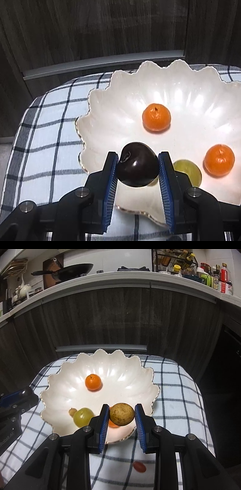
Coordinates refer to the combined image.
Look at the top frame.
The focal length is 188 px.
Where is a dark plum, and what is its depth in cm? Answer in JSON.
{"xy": [138, 168], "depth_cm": 10.8}
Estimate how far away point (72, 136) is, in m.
0.311
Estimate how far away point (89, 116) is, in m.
0.271
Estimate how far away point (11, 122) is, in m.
0.733
